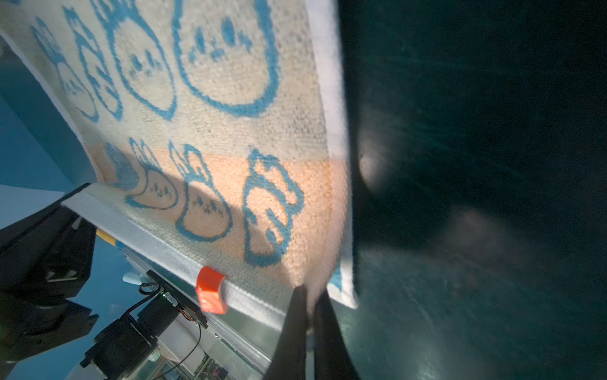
| the orange tag @ (210, 294) measured length | 2.7 centimetres |
| the orange tag @ (210, 294) camera depth | 11.8 centimetres |
